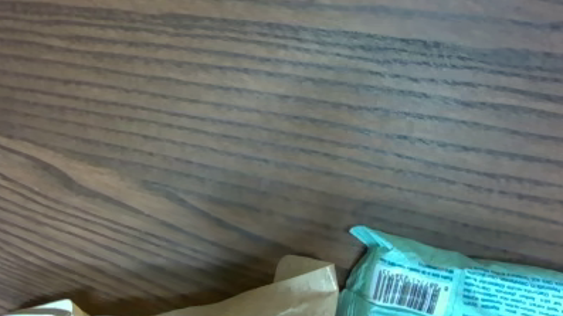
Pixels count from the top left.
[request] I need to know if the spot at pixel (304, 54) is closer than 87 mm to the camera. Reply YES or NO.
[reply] NO
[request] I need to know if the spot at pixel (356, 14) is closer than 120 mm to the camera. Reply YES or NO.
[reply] NO
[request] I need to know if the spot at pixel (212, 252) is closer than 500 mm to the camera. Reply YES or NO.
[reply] YES
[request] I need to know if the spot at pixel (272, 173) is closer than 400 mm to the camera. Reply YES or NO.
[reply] YES
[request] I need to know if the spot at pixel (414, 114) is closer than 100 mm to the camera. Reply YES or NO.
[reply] NO
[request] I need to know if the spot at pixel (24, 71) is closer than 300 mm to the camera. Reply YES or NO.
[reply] YES
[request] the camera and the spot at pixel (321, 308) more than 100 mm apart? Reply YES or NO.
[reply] YES
